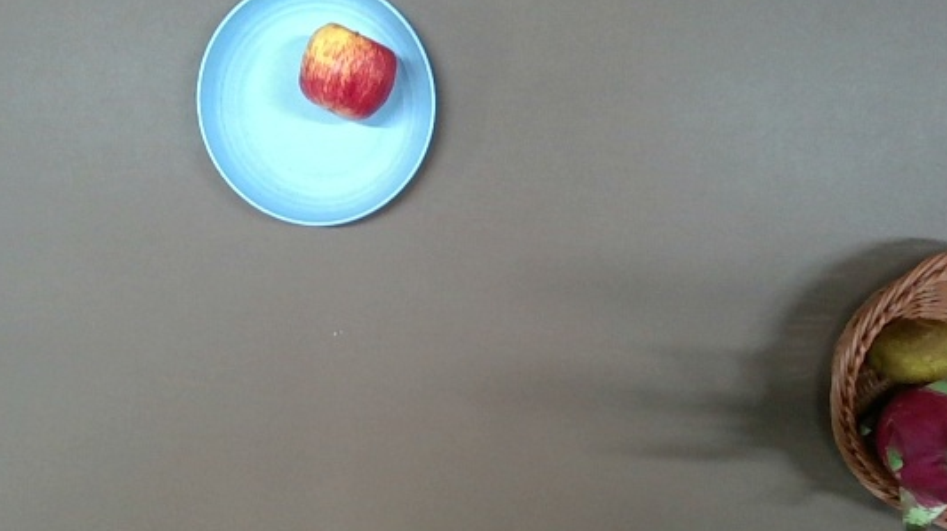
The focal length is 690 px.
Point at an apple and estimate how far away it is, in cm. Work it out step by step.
Pixel: (347, 71)
Opposite edges: (305, 54), (390, 92)
Size in pixels = sqrt((390 - 305)^2 + (92 - 54)^2) = 93 px
Actual size: about 7.1 cm
Depth = focal length * actual size / size in pixels = 690 * 7.1 / 93 = 52.7 cm
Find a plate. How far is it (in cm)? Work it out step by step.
Pixel: (311, 167)
Opposite edges: (198, 100), (434, 100)
Size in pixels = 434 - 198 = 236 px
Actual size: about 19.8 cm
Depth = focal length * actual size / size in pixels = 690 * 19.8 / 236 = 57.9 cm
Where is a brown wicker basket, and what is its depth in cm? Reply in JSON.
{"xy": [935, 288], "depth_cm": 56.5}
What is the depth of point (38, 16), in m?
0.58
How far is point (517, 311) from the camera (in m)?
0.62
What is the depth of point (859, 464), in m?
0.60
